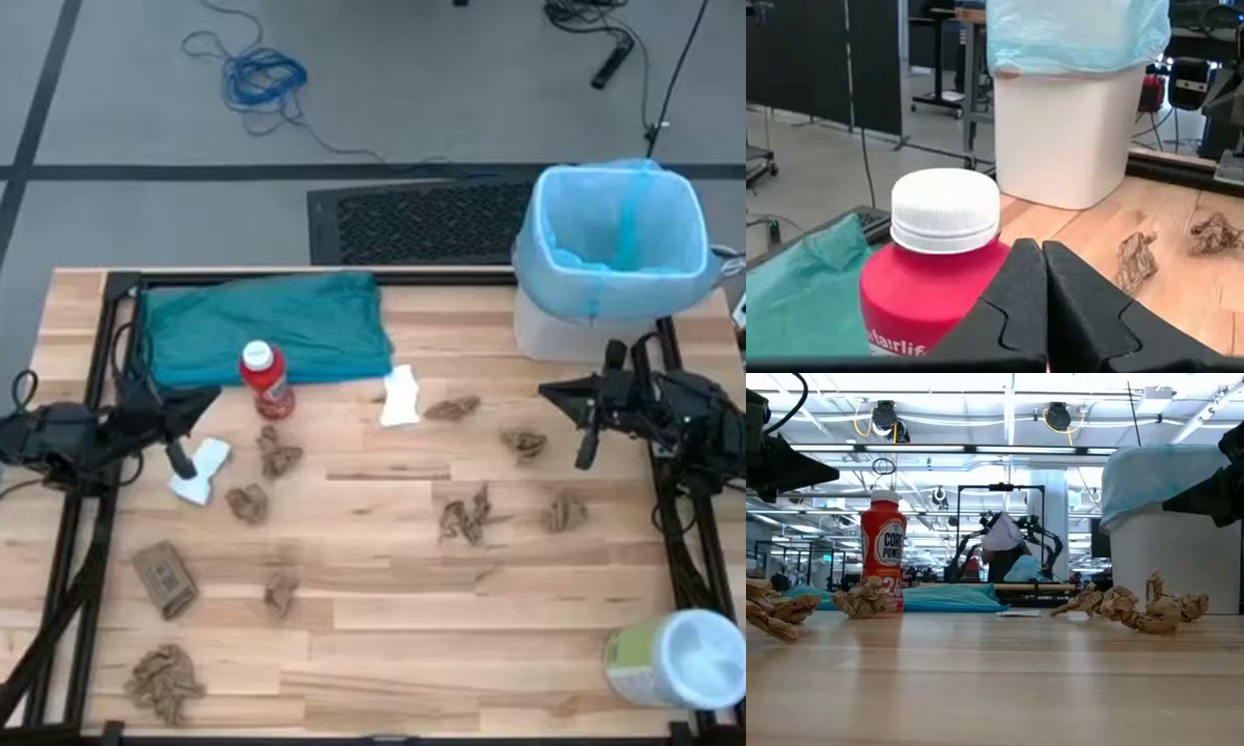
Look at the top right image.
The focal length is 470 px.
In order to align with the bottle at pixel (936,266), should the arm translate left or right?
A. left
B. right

A.

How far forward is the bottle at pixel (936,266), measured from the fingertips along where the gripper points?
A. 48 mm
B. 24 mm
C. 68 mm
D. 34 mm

A.

